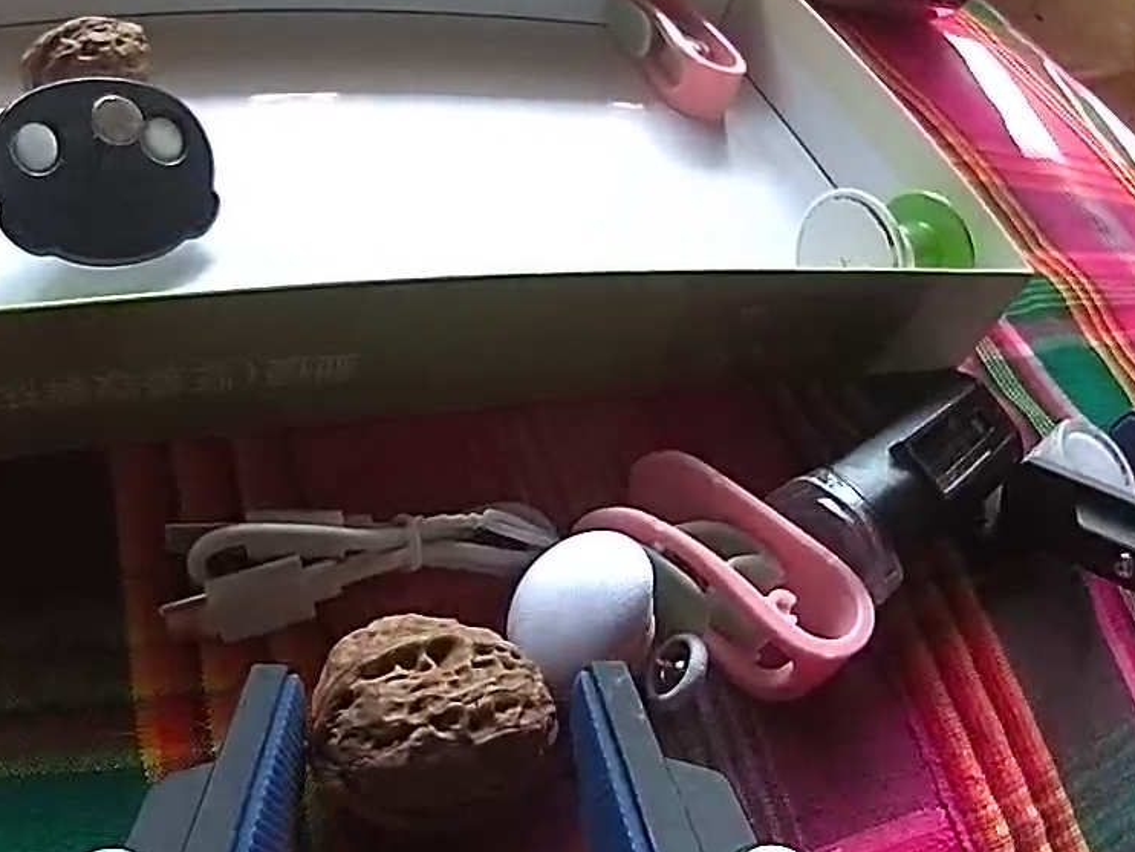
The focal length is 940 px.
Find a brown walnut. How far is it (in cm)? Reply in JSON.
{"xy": [436, 744], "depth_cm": 10.5}
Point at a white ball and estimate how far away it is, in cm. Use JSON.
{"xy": [585, 601], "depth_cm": 12.6}
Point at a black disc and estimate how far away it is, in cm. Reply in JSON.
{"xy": [100, 178], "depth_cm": 16.5}
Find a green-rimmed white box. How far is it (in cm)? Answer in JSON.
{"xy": [283, 377], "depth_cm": 14.9}
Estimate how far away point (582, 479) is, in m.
0.17
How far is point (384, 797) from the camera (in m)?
0.11
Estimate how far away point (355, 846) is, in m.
0.12
